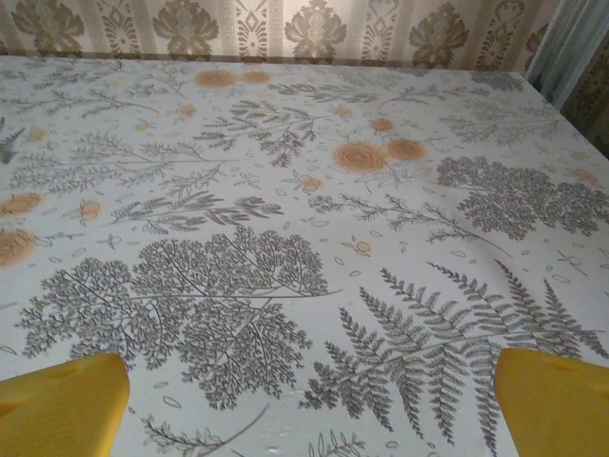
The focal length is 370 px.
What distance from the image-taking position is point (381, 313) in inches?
7.74

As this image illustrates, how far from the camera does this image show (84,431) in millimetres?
77

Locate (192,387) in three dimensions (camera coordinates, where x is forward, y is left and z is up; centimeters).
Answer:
(16.5, 5.1, -7.1)

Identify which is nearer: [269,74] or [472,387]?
[472,387]

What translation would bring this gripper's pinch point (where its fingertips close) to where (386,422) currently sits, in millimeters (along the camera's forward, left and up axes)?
(66, -33, -48)

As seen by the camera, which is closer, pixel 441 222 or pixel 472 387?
pixel 472 387

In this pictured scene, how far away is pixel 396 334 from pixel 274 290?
68mm

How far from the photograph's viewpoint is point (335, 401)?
16.4cm

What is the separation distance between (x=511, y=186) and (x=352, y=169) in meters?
0.12

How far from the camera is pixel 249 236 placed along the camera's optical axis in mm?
229

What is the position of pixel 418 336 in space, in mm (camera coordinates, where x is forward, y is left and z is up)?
(189, -56, -55)

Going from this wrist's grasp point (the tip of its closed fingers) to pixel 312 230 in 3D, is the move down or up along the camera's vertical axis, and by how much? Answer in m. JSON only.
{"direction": "up", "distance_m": 0.034}

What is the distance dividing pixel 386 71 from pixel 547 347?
322 mm

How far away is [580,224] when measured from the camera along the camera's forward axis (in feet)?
0.83

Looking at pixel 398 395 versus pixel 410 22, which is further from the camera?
pixel 410 22

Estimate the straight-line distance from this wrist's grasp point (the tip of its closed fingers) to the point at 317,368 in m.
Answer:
0.09

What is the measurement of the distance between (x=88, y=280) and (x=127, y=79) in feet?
0.80

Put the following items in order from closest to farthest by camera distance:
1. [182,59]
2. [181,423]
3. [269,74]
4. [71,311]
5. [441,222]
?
1. [181,423]
2. [71,311]
3. [441,222]
4. [269,74]
5. [182,59]

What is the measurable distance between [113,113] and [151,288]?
0.20m

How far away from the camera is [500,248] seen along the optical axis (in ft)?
0.77

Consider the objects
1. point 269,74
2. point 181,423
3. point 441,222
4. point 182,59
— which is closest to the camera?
point 181,423

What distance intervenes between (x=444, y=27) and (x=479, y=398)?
1.306 feet

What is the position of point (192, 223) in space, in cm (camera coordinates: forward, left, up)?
(23.4, 7.2, 0.3)

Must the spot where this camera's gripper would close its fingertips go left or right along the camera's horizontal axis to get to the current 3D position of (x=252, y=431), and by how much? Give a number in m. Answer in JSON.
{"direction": "left", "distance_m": 0.024}

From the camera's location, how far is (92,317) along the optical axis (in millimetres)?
185

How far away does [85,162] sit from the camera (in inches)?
10.61

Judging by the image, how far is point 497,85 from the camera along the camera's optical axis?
400 mm
